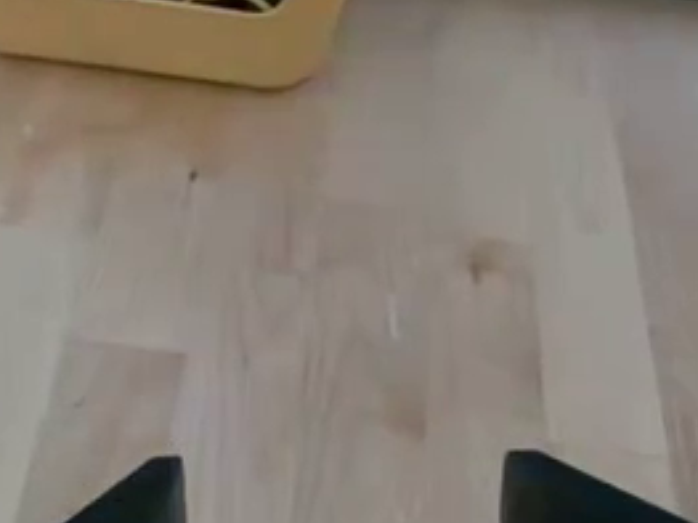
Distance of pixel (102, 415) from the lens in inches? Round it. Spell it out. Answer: twelve inches
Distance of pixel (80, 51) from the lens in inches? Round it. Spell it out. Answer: sixteen inches
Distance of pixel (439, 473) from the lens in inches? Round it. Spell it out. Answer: twelve inches
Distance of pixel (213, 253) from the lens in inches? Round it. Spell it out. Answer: fourteen inches
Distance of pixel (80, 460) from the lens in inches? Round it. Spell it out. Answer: eleven inches
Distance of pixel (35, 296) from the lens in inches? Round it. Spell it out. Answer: thirteen inches
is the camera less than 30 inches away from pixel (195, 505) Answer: yes
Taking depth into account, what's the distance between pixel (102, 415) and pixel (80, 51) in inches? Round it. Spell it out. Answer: seven inches
